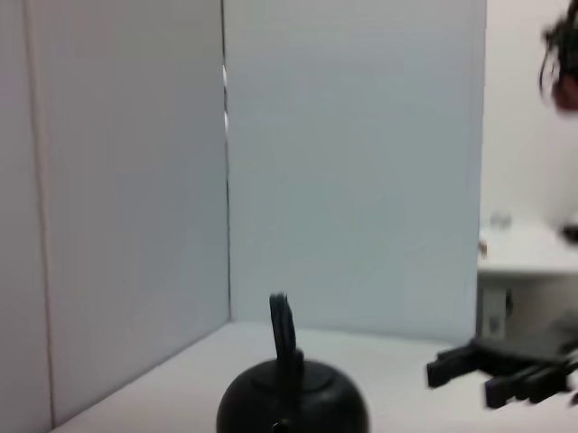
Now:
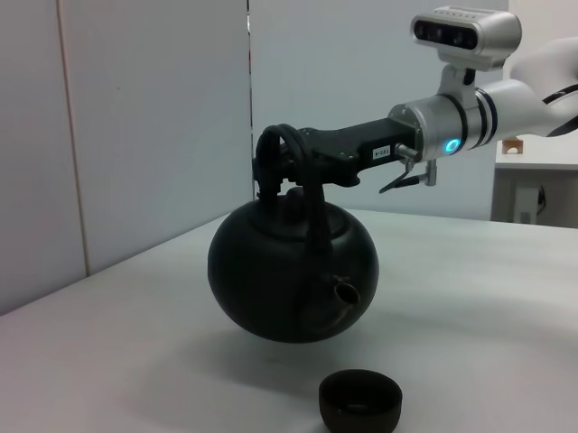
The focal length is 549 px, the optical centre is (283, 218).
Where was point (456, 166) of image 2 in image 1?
[440, 289]
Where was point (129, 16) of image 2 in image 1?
[115, 146]
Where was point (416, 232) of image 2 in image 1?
[405, 360]
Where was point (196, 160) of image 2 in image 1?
[175, 283]
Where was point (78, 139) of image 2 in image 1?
[55, 276]
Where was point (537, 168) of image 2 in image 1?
[504, 273]
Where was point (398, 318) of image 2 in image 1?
out of view
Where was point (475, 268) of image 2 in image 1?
[475, 410]
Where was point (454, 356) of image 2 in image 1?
out of view
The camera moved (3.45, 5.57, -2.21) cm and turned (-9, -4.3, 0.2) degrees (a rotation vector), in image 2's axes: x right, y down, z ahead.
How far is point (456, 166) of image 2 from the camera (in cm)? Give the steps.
Same point in image 1: (440, 289)
Lens distortion: small
With the camera's turn undone = (440, 289) rotated by (9, 4.3, -0.2) degrees = (484, 202)
Parallax in y = 202 − 166 = 36 px
Pixels from centre = 202 − 218 = -16 px
Depth = (focal length × move down − pixels from centre × move ahead) ÷ parallax = (549 × 5.57 − (-16) × (-2.21)) ÷ 36 = (3057.93 − 35.36) ÷ 36 = 3022.57 ÷ 36 = 84.0 cm
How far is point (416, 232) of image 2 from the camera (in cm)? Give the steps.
Same point in image 1: (405, 360)
Lens distortion: small
With the camera's turn undone = (405, 360) rotated by (9, 4.3, -0.2) degrees = (445, 272)
Parallax in y = 272 − 232 = 40 px
Pixels from centre = 272 − 218 = 54 px
Depth = (focal length × move down − pixels from centre × move ahead) ÷ parallax = (549 × 5.57 − 54 × (-2.21)) ÷ 40 = (3057.93 − (-119.34)) ÷ 40 = 3177.27 ÷ 40 = 79.4 cm
